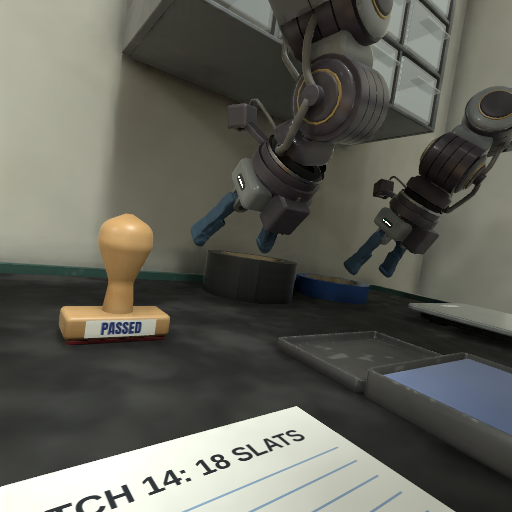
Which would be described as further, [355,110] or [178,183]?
[178,183]

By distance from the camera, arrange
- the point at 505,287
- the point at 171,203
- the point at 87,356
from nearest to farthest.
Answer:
the point at 87,356
the point at 171,203
the point at 505,287

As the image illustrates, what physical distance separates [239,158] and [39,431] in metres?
0.45

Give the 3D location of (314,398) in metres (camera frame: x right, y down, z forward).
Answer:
(0.029, 0.070, 0.172)

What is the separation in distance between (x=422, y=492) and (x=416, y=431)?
0.05 meters

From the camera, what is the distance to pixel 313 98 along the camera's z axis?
25.2cm

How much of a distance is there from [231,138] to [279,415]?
16.88 inches

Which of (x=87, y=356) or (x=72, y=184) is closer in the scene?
(x=87, y=356)

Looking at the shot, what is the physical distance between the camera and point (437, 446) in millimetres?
144

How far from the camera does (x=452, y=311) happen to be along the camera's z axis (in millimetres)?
429

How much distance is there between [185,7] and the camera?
30.0cm

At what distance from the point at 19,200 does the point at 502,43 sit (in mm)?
935

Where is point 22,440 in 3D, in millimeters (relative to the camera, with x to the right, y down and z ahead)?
(-74, 59, 111)

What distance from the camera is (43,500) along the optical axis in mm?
87

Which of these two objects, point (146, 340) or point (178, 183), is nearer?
point (146, 340)

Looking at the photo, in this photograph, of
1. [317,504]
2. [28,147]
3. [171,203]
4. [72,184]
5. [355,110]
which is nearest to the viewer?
[317,504]

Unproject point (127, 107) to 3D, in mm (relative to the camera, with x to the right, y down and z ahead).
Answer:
(-153, -177, 417)

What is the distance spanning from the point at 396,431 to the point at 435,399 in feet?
0.08

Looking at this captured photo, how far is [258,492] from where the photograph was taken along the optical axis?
0.329 feet

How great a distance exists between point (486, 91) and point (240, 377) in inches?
18.20

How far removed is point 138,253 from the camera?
20.5 cm

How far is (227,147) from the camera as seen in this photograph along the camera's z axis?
1.639 feet

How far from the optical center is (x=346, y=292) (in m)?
0.49
